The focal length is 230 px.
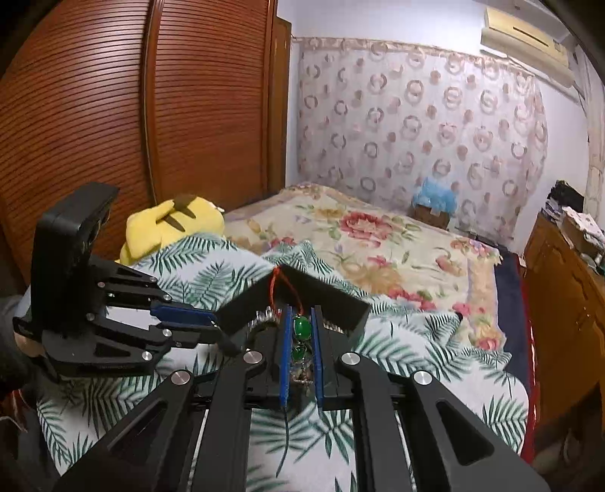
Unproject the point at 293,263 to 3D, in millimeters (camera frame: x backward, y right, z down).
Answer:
(-718, -23, 26)

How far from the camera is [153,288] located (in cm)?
17.7

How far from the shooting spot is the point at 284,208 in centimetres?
119.1

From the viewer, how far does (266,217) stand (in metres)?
1.09

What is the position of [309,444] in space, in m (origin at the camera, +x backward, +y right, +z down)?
(-0.165, 0.008, 0.177)

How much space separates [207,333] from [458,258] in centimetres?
112.9

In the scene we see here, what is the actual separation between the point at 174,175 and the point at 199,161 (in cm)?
14.5

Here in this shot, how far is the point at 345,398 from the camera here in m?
0.07

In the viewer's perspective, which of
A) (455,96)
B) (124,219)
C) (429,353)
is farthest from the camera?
(455,96)

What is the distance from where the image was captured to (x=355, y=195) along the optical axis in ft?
6.95

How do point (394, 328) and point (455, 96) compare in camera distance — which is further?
point (455, 96)

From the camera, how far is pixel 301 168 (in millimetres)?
2310

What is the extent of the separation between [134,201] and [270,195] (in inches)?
33.47

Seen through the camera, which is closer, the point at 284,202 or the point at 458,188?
the point at 284,202

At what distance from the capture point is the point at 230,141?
1.05 m

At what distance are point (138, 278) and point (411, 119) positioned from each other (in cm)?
204.5

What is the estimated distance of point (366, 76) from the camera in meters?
1.50

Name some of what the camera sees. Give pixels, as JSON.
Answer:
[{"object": "green-stone chain", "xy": [301, 328]}]
